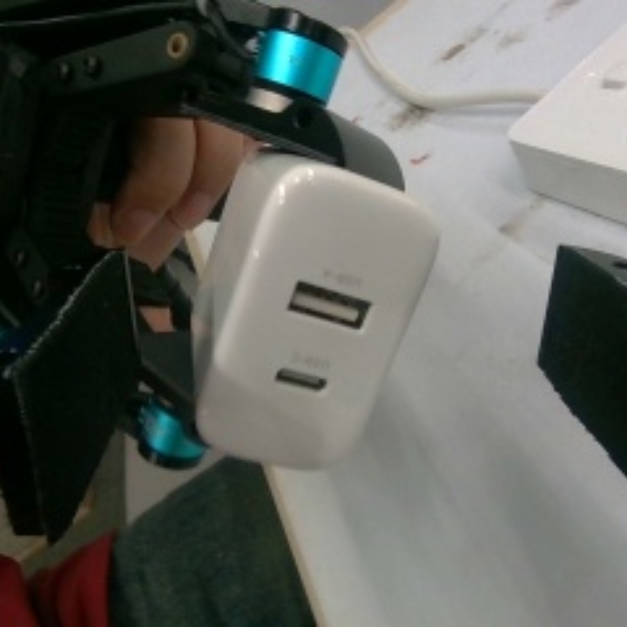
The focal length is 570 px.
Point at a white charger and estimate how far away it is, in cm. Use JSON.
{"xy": [301, 387], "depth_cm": 11.0}
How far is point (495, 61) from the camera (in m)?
0.35
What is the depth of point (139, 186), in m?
0.17
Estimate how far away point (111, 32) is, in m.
0.13
